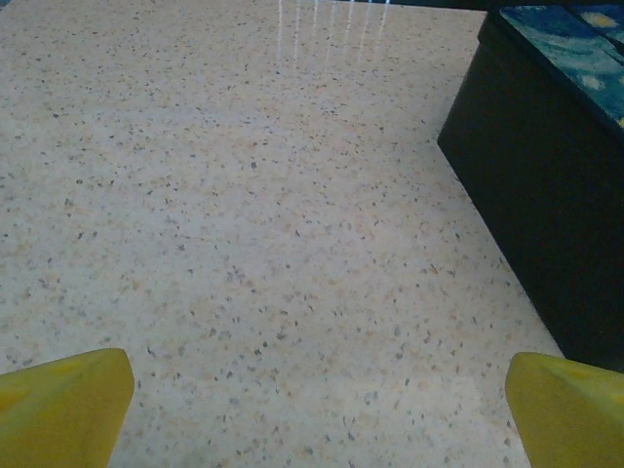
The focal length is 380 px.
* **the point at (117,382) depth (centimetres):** 8.8
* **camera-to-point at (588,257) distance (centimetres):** 15.6
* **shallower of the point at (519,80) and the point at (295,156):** point at (519,80)
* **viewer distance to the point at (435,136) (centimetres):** 26.5
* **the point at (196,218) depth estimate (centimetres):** 20.5
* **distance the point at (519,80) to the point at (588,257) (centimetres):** 8.9
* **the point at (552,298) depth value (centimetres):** 17.7
